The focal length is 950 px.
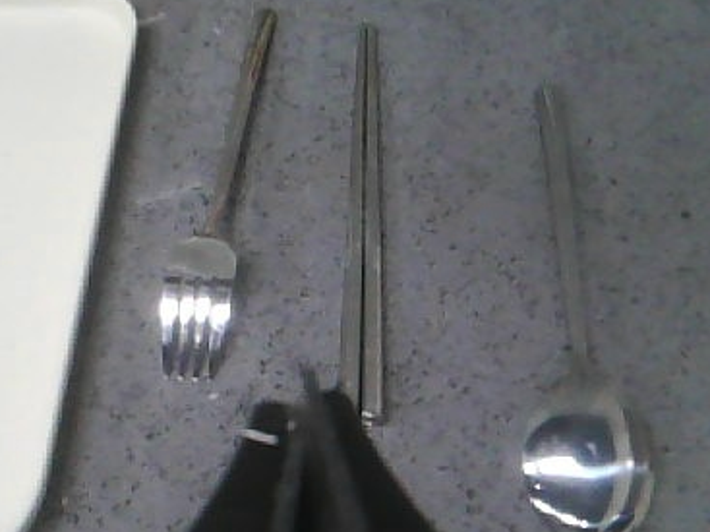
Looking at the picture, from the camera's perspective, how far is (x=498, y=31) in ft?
1.329

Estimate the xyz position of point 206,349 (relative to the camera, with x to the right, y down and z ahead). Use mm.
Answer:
(-49, 27, 314)

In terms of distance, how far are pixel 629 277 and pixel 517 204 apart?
4.7 cm

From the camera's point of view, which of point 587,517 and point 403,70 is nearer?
point 587,517

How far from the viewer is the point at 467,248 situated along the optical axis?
339 mm

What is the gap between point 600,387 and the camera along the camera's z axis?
30.6cm

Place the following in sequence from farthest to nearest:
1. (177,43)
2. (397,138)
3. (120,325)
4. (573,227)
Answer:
1. (177,43)
2. (397,138)
3. (573,227)
4. (120,325)

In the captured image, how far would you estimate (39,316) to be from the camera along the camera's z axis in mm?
320

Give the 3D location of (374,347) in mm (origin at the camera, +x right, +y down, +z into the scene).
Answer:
(6, 26, 314)

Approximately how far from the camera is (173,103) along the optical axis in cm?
38.2

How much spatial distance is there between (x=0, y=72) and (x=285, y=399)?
19.8 centimetres

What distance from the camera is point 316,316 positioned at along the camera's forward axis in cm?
32.2

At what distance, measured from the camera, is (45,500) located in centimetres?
28.5

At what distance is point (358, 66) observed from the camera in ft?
1.284

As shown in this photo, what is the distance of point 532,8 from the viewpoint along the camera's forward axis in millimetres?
413

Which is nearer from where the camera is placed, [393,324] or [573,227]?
[393,324]

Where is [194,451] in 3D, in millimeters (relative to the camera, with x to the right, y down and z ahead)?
(-49, 57, 294)

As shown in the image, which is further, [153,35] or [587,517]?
[153,35]

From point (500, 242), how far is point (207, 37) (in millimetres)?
161

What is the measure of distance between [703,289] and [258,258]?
15.0cm

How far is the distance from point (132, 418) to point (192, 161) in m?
0.109

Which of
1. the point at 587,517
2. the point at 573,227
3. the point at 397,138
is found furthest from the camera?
the point at 397,138

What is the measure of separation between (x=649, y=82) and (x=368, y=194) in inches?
4.95
